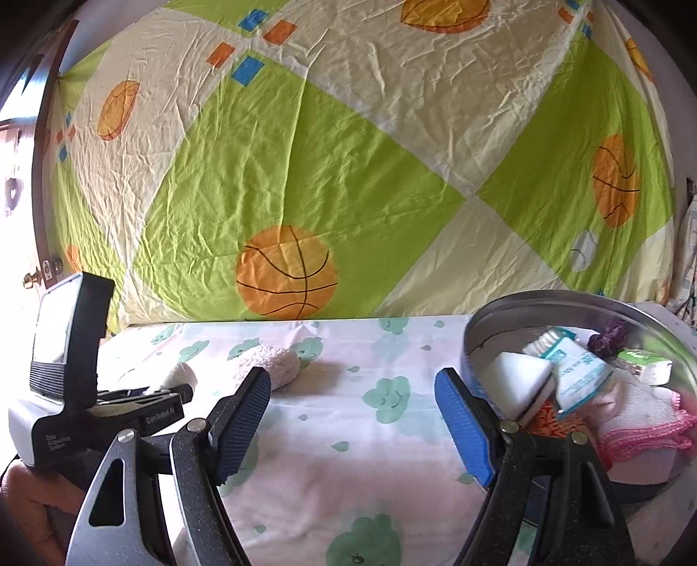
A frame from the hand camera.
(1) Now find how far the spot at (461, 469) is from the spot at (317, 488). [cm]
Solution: 10.5 centimeters
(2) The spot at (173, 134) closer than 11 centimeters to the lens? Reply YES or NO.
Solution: NO
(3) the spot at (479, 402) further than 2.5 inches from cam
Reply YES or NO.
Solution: YES
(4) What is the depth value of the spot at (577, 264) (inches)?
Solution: 12.1 inches
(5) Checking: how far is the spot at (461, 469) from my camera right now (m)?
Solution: 0.154 meters
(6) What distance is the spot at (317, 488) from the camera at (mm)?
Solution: 156 millimeters
